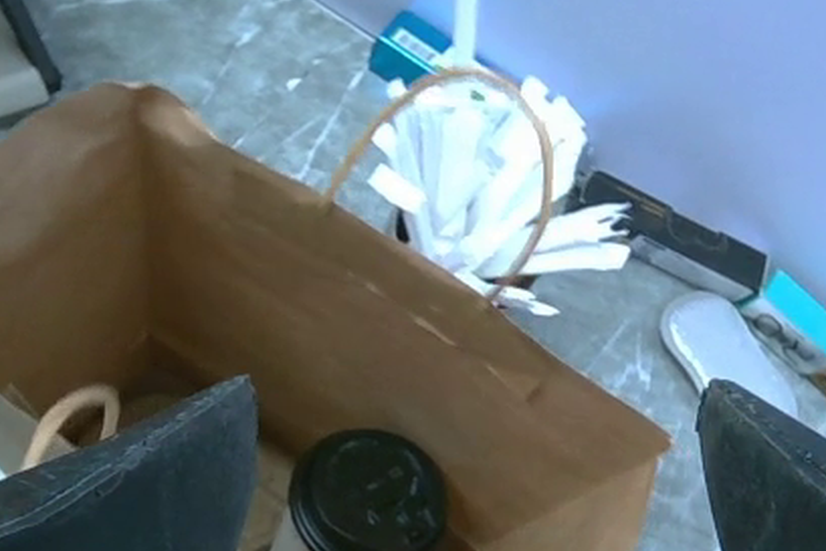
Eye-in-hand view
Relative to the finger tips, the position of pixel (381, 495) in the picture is lower.
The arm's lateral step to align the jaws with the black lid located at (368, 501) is 7.0 centimetres to the left.
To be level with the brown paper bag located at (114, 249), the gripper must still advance 18.0 centimetres.
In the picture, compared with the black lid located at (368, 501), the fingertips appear higher.
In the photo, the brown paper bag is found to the left of the gripper.
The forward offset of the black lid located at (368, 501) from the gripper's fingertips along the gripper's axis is 10.5 centimetres.
